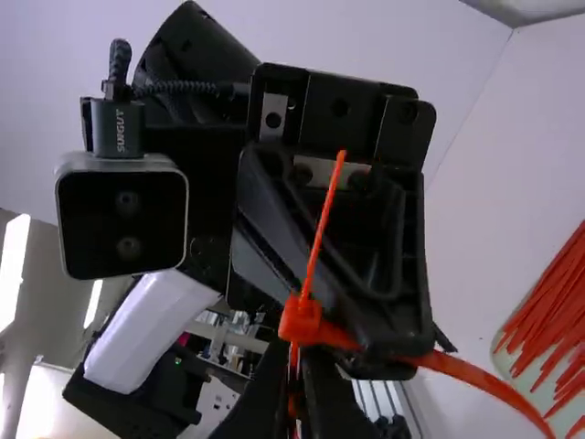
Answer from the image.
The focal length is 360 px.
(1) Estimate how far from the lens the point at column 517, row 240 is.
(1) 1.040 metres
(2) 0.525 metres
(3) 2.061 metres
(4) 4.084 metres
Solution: (2) 0.525 metres
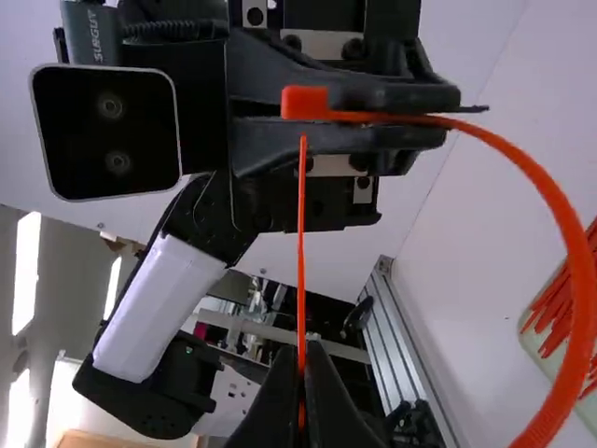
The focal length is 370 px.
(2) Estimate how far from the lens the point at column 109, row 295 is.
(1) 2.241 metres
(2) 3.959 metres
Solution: (2) 3.959 metres
